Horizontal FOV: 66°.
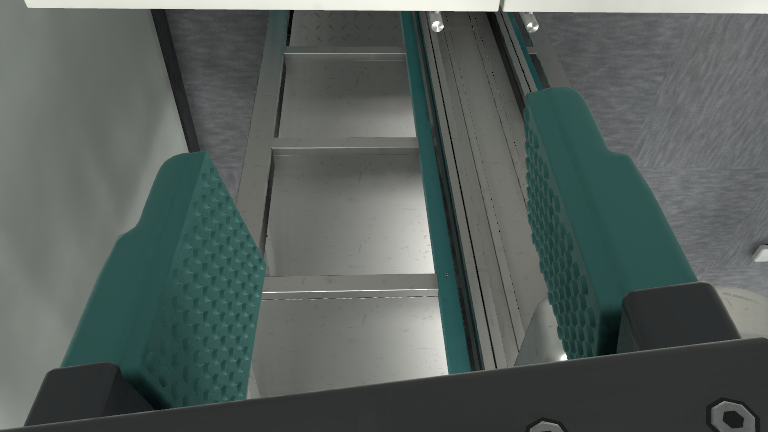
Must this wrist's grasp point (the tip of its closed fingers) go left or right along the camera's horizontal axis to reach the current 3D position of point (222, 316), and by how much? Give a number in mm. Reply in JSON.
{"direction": "left", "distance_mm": 31}

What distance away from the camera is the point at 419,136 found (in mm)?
881

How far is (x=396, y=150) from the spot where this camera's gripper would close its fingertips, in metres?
0.750

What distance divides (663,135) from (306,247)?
4.014 feet

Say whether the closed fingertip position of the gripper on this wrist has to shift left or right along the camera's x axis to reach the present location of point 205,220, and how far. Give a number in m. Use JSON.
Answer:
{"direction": "left", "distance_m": 0.034}

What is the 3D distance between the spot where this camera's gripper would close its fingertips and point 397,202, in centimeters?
82.2

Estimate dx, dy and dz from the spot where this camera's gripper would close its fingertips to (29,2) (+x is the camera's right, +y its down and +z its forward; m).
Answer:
(-0.291, -0.170, 0.355)

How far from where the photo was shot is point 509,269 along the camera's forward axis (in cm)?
71.4

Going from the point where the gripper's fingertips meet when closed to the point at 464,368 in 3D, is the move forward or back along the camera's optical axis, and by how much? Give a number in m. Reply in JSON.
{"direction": "forward", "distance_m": 0.485}

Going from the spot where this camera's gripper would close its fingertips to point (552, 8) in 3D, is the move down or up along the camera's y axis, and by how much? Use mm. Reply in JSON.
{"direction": "up", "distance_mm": 174}

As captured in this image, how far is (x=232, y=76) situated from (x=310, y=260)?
2.273ft

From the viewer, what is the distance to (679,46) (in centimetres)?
151.6

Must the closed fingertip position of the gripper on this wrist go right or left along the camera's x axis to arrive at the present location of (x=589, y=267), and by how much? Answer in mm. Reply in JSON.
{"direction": "right", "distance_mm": 30}

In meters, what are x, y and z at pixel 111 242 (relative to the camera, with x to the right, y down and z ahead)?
(-0.499, 0.049, 1.079)

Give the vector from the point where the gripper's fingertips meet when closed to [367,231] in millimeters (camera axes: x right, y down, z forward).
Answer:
(-27, 32, 869)

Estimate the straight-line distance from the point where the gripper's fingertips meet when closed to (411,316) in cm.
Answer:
61.4

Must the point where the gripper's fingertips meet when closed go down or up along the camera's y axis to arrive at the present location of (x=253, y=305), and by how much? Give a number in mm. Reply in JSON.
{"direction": "down", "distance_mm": 26}

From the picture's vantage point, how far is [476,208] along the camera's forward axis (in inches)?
30.86

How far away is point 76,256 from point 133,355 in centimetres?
96.8

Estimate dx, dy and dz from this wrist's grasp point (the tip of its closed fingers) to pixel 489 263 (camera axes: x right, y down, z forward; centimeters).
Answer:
(13.0, 6.4, 58.8)
